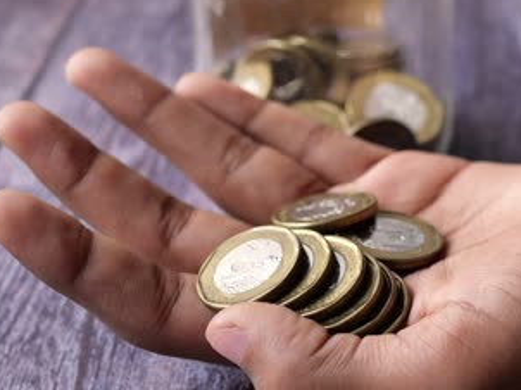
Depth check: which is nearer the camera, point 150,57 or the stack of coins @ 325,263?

the stack of coins @ 325,263

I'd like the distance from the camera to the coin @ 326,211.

42.8 centimeters

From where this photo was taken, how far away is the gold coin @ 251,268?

38.7 centimeters

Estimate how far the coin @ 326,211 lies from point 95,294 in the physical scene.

7.9 centimeters

